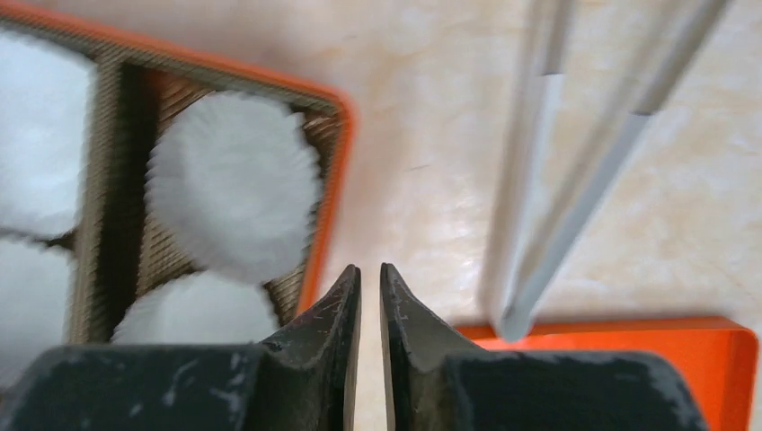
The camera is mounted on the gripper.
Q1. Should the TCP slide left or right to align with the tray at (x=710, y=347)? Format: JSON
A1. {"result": "right"}

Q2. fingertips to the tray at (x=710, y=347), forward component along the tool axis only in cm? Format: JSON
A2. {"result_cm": 1.5}

